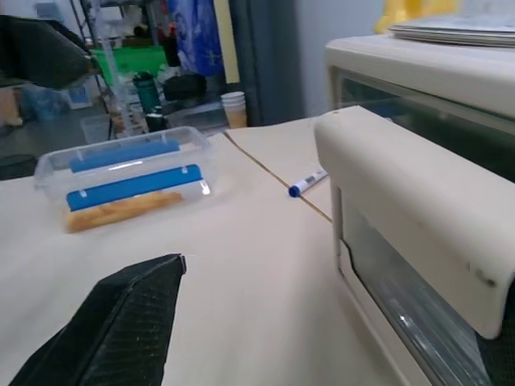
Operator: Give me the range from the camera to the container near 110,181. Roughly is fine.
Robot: Around 44 cm.
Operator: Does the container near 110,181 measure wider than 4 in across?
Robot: Yes.
